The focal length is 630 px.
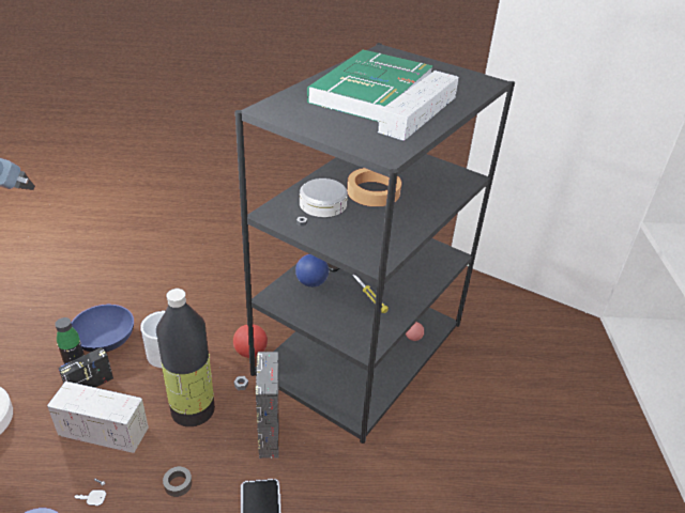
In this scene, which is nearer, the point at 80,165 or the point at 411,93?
the point at 411,93

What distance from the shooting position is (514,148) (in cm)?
145.2

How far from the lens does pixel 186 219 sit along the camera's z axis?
1809 mm

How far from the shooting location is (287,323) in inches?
47.11

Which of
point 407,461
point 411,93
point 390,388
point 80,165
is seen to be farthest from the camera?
point 80,165

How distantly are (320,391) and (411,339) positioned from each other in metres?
0.252

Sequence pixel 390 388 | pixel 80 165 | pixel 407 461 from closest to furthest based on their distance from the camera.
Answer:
pixel 407 461 < pixel 390 388 < pixel 80 165

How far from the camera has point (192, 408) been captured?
3.994 ft

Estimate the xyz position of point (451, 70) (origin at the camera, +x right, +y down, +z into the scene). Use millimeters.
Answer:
(202, -348, 1174)

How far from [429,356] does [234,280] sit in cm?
53.4

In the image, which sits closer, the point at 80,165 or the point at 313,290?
the point at 313,290

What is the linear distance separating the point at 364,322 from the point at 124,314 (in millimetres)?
592

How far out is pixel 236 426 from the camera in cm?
125.6

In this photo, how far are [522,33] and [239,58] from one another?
1.765 meters

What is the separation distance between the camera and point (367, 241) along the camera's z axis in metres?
1.074

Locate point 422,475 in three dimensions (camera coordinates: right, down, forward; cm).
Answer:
(15.1, 41.4, 119.1)

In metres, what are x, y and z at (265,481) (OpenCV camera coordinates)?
(-0.140, 0.413, 1.155)

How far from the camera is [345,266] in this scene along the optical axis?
102.3 centimetres

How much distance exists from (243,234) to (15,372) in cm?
62.5

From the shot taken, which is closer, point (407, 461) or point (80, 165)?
point (407, 461)

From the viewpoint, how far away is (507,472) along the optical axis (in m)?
1.204

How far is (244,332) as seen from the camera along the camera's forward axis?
1369 mm

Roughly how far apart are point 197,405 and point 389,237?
0.551m
